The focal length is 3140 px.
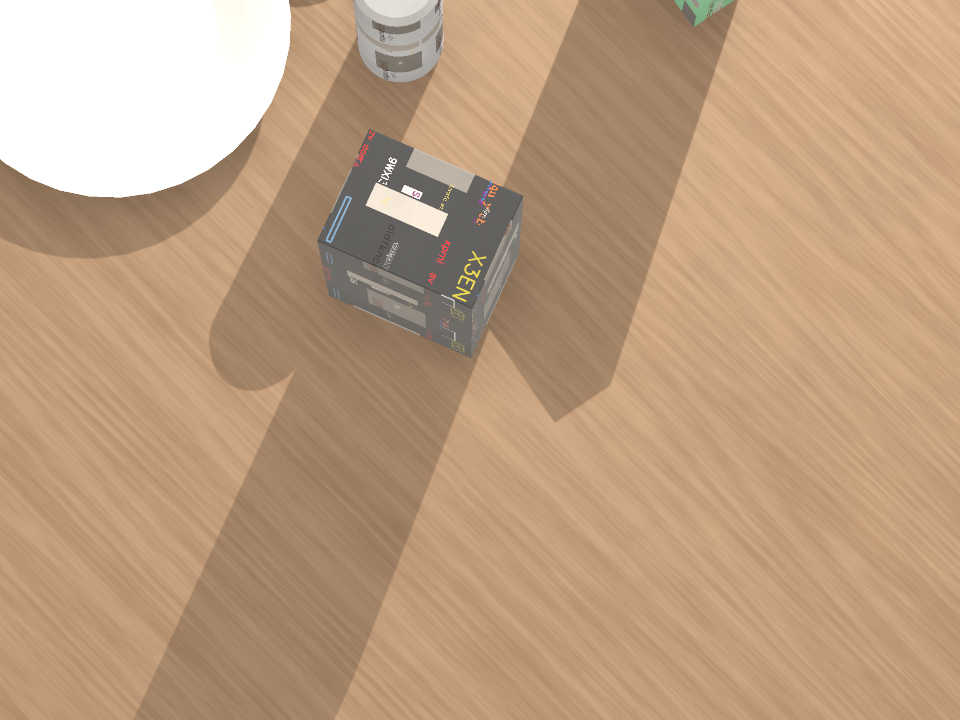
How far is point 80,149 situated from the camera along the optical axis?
193.3 cm

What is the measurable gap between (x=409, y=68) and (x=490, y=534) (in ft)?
0.947

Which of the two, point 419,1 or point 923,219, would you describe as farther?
point 923,219

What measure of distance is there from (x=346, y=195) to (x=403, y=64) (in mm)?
161

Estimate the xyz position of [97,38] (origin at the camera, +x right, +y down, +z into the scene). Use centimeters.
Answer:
(-23.8, -20.0, 195.1)

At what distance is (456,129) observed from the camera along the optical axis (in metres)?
1.947

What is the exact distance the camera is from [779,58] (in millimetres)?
1956

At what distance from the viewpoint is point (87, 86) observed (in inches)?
76.61

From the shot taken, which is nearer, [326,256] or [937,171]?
[326,256]

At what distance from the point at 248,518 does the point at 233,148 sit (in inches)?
8.91

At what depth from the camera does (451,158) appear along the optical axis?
194.3 cm

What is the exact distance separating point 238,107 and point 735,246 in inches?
12.52

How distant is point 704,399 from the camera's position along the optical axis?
6.293ft

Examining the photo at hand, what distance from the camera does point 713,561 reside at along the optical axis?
190.1 cm

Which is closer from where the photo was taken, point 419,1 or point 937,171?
point 419,1

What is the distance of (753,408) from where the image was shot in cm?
191.7

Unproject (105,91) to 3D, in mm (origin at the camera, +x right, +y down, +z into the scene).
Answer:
(-232, -166, 1945)

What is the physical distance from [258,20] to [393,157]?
21.0 centimetres

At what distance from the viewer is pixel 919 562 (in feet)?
6.239

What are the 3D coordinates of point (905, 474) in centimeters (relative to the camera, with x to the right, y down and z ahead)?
(25.9, 7.0, 191.1)

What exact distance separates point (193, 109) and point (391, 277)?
23.4 centimetres
